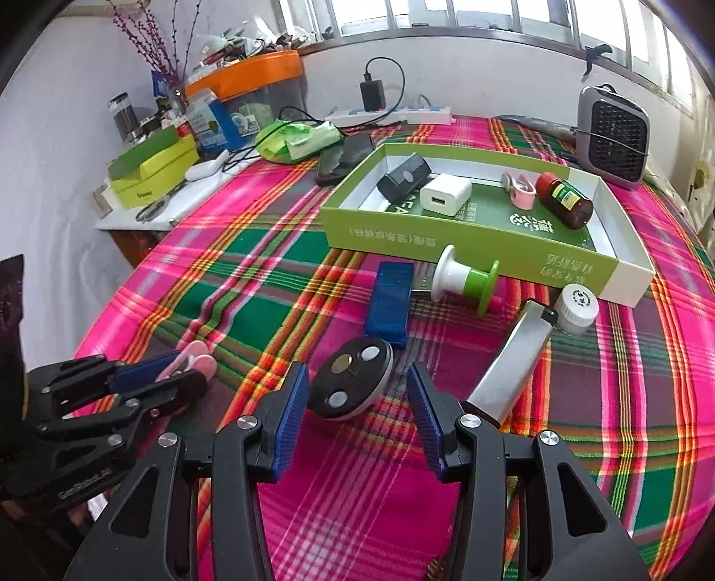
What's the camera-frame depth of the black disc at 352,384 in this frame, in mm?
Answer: 111
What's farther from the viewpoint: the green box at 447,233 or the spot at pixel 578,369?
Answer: green box at 447,233
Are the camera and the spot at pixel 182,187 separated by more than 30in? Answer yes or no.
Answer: No
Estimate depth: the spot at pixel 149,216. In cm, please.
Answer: 36.8
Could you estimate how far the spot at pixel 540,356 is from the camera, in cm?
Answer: 11.8
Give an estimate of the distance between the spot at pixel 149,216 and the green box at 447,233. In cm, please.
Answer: 48.1
